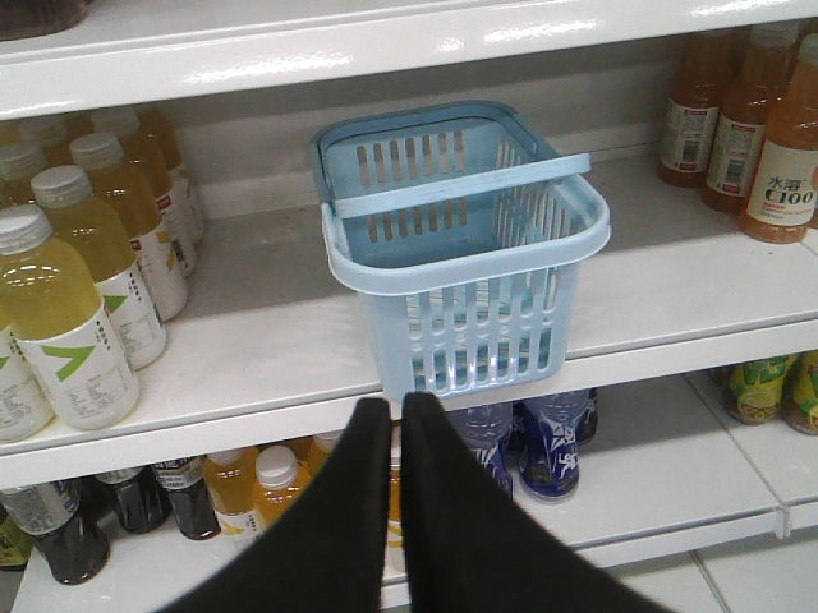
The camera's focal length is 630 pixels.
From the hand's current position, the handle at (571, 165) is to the right.
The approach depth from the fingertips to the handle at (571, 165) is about 0.302m.
